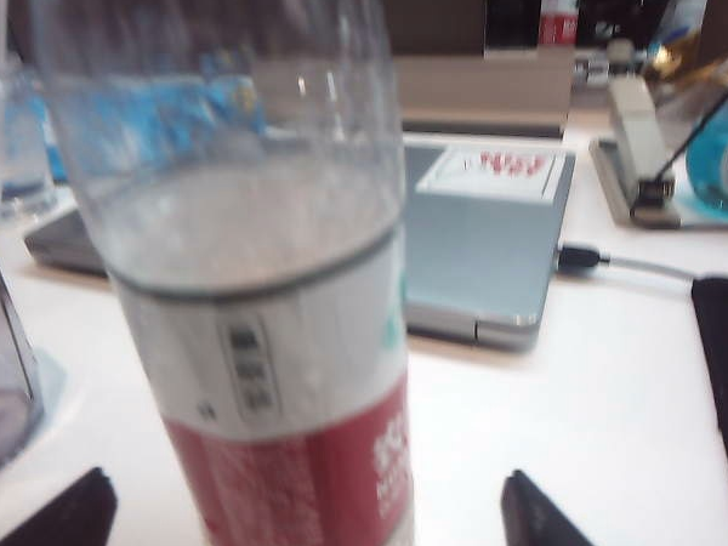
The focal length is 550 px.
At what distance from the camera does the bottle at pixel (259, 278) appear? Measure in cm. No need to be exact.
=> 9
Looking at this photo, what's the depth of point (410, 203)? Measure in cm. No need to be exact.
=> 36
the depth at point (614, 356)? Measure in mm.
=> 255
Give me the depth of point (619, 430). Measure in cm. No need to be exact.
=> 22
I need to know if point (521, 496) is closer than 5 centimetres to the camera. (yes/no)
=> no
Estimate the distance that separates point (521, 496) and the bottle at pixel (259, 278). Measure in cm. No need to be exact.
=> 6
